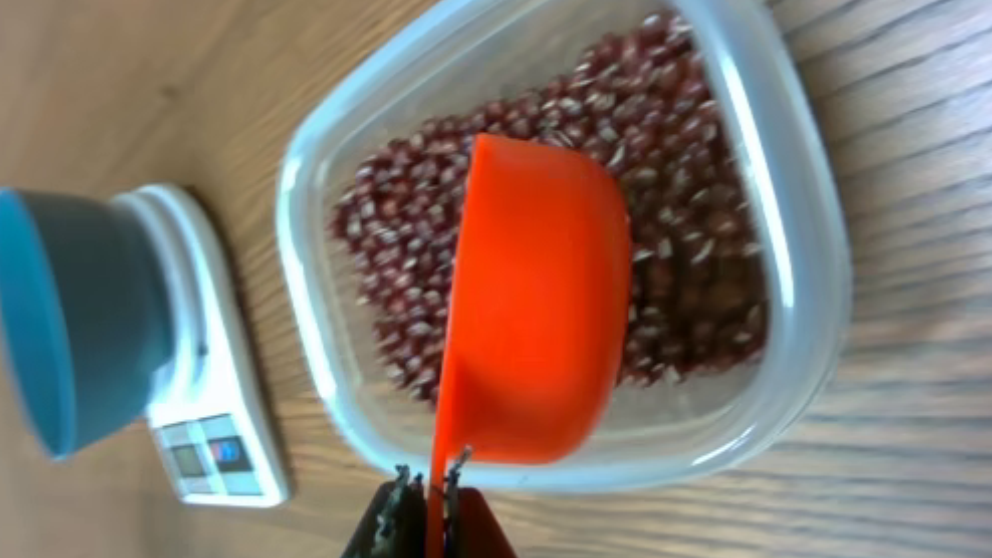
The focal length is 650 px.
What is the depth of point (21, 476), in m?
1.03
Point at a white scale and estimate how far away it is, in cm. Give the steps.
Pixel: (207, 420)
Edges: (144, 187), (232, 504)
Size in the image = sqrt((232 - 144)**2 + (504 - 187)**2) = 329 px
True size ~ 21.4 cm
Distance from the camera = focal length * true size / size in the image = 650 * 21.4 / 329 = 42.3 cm
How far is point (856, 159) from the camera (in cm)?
16.2
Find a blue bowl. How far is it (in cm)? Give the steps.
Pixel: (75, 271)
Edges: (55, 194), (112, 433)
Size in the image = sqrt((112 - 55)**2 + (433 - 194)**2) = 246 px
True size ~ 13.9 cm
Distance from the camera = focal length * true size / size in the image = 650 * 13.9 / 246 = 36.7 cm
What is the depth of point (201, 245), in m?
0.39
